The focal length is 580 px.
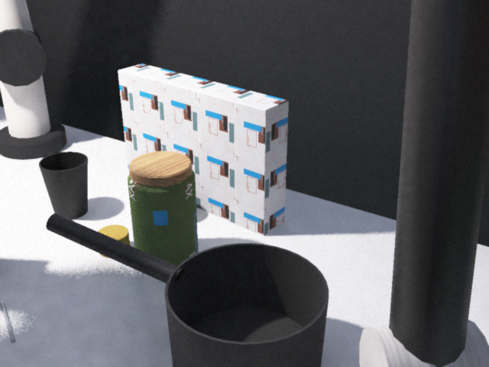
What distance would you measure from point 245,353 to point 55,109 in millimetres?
1283

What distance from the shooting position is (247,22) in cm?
117.7

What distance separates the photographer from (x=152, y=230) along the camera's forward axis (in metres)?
0.751

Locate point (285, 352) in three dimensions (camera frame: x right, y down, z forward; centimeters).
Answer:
(3.8, 15.8, 53.9)

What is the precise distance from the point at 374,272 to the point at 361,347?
0.293 meters

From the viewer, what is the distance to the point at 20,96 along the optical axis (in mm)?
1084

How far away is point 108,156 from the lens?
1.129 meters

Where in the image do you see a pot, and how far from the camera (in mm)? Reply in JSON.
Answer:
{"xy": [229, 300], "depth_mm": 703}

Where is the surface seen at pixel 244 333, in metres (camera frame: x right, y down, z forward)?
(0.000, 0.174, 0.669)

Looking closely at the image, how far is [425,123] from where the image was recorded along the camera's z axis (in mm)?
390

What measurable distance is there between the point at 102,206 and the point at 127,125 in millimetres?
148

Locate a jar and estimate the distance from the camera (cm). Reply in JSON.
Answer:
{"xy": [163, 206], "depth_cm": 73.4}

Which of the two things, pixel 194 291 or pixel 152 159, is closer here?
pixel 194 291

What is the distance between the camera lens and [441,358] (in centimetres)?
43.8

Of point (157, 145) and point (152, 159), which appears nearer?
point (152, 159)

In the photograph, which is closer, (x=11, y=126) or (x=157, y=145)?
(x=157, y=145)

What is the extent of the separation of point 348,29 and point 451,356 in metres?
0.750

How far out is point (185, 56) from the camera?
1301mm

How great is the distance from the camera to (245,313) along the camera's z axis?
0.701 m
